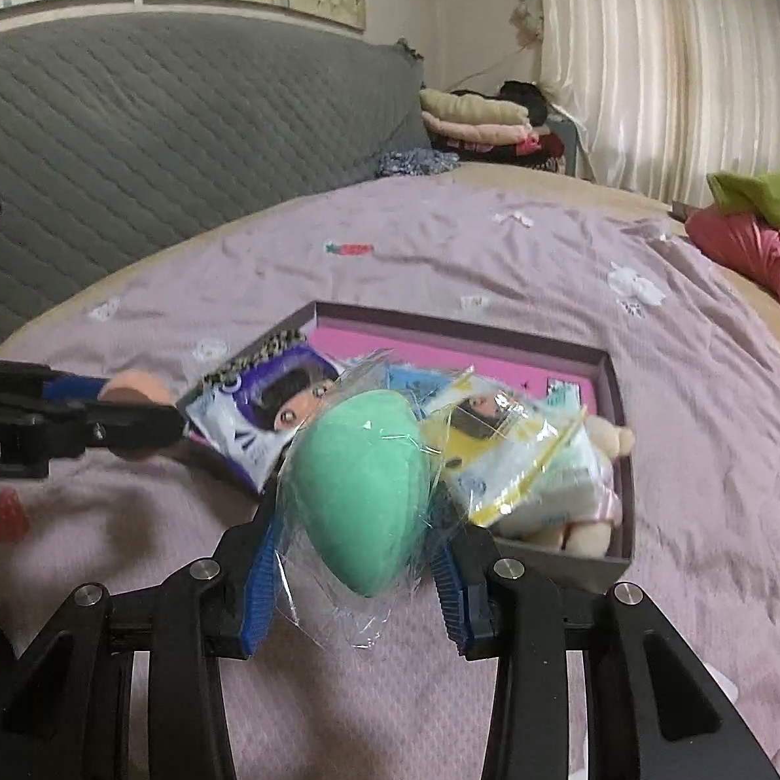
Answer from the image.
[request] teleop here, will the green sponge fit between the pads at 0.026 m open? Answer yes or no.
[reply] no
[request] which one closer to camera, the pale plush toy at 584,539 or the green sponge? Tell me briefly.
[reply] The green sponge.
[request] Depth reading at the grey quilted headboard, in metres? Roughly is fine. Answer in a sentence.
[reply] Its depth is about 0.54 m.
